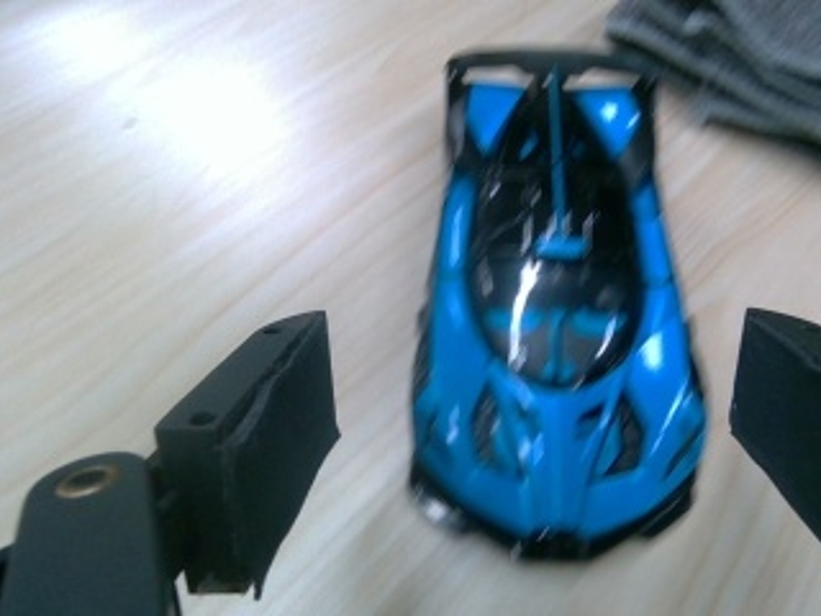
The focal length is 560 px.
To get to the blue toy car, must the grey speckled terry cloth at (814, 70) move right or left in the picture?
left

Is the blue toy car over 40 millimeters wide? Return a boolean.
true

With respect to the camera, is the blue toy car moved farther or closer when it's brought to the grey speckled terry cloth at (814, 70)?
farther

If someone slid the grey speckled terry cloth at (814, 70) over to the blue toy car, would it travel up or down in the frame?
down

